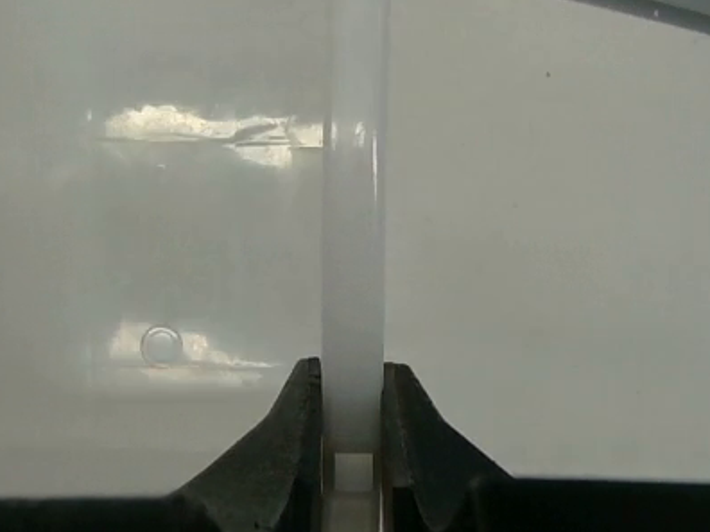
1. How much farther than the point at (212,337) is the point at (696,260) from the camera?
a) 491 mm
b) 143 mm
c) 265 mm
d) 913 mm
b) 143 mm
2. Okay, the point at (432,83) versus the point at (343,411): which one's closer to the camera?
a) the point at (343,411)
b) the point at (432,83)
a) the point at (343,411)
3. Would you say the point at (52,480) sits under 500 mm away from the camera?
a) No
b) Yes
b) Yes
4. How far away from the viewer does the point at (696,437) sit?
a) 52 mm
b) 180 mm
c) 334 mm
d) 97 mm
c) 334 mm
5. Tell me the distance from the camera to the point at (628,445).
a) 319 mm
b) 161 mm
a) 319 mm
6. how far is the point at (52,480) from the point at (432,83) in real life
a) 897 mm
b) 1906 mm
c) 422 mm
d) 199 mm
d) 199 mm
